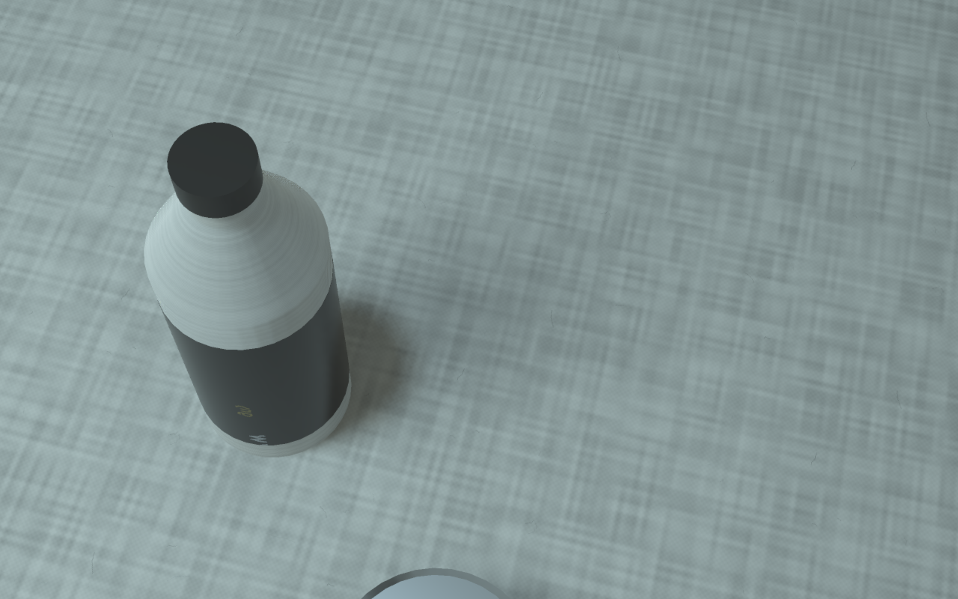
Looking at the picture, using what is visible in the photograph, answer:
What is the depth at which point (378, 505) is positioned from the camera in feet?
1.84

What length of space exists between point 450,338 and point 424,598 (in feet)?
0.45

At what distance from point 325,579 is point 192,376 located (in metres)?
0.10

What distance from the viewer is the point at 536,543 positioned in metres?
0.56

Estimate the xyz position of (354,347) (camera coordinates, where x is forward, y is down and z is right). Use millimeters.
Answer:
(598, 23, -58)

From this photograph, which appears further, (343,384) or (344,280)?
(344,280)

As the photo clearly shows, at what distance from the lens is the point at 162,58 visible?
67.5 centimetres

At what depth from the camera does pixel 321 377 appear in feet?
1.73

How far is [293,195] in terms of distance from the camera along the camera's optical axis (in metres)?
0.47

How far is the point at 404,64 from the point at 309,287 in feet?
0.81

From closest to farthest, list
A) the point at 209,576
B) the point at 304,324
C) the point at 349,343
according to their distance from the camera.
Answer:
the point at 304,324 → the point at 209,576 → the point at 349,343

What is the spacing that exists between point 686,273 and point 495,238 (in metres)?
0.10

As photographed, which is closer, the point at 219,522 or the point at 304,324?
the point at 304,324

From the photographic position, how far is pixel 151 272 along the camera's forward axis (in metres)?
0.46

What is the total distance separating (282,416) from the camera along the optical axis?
1.750ft

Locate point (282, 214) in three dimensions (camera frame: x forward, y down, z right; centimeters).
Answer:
(45.0, -3.0, -6.9)

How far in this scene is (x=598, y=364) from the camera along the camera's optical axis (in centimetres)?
59.7
